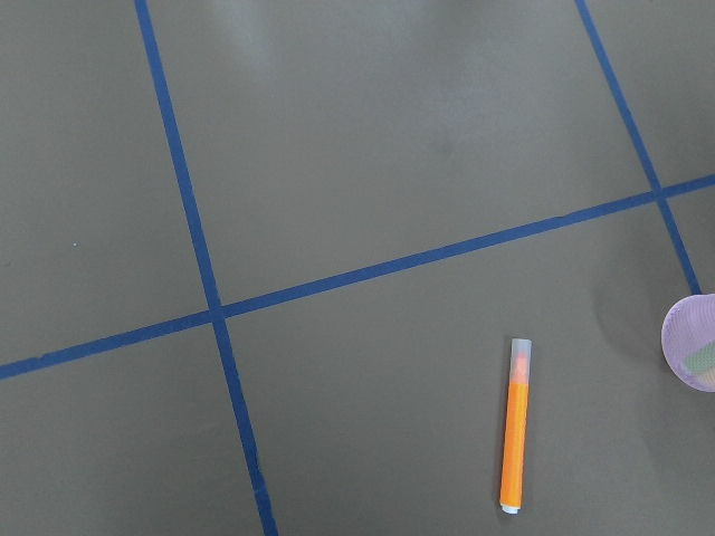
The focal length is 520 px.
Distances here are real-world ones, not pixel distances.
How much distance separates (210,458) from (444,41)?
41.1cm

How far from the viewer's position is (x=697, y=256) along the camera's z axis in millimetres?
466

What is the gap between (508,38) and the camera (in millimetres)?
485

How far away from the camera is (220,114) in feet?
1.457

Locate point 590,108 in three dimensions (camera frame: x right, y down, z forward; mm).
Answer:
(216, -150, 481)

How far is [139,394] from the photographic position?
0.399m

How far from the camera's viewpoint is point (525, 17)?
0.490 meters

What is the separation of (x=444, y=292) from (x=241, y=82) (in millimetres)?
252

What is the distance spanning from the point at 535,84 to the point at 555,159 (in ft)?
0.243

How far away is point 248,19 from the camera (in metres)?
0.462

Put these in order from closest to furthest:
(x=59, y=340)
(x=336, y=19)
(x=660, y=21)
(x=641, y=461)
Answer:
(x=59, y=340), (x=641, y=461), (x=336, y=19), (x=660, y=21)

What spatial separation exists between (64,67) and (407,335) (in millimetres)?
367

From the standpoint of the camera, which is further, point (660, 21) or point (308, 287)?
point (660, 21)

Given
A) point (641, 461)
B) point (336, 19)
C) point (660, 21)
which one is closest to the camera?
point (641, 461)

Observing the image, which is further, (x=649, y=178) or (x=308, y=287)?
(x=649, y=178)

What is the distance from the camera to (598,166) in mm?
471

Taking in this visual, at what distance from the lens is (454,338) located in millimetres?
430

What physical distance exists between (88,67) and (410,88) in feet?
0.911

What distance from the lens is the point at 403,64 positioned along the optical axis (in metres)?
0.470

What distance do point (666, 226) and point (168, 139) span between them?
1.460 feet

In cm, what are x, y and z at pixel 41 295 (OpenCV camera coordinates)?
(-24.7, 2.0, 40.4)

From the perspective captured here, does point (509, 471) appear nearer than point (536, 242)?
Yes

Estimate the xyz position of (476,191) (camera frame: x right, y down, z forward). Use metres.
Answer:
(0.104, -0.069, 0.455)
